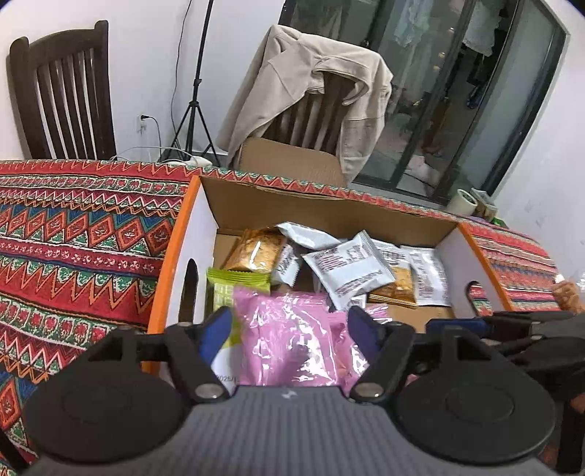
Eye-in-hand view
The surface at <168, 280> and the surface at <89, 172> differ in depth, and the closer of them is the surface at <168, 280>.
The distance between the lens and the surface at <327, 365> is 17 cm.
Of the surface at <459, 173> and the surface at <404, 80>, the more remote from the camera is the surface at <459, 173>.
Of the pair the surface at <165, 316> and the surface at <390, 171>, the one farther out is the surface at <390, 171>.
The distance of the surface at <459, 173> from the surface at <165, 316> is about 261 cm.
